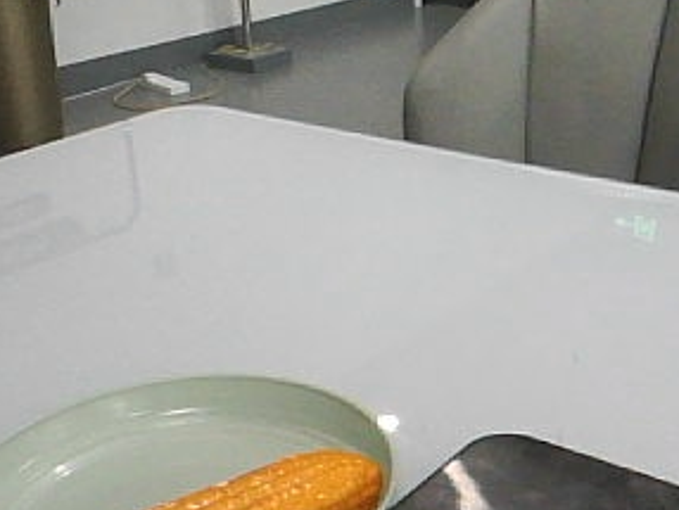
Could you estimate how far pixel (67, 413) is from the camera, in millimeters?

around 603 mm

Any idea how far the scale at (547, 506) is from pixel (67, 413), in millimeters?

around 256 mm

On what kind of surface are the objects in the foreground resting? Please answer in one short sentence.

They are resting on a pale, glossy tabletop with rounded corners.

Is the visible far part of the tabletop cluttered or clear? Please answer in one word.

Clear

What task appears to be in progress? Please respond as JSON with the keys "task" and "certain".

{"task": "possibly handling the orange, corn-like item at the green dish", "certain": false}

Give me the depth of pixel (625, 5). Report lengths in millimeters.

around 1227 mm

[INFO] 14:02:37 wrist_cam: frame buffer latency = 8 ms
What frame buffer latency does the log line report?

8 ms

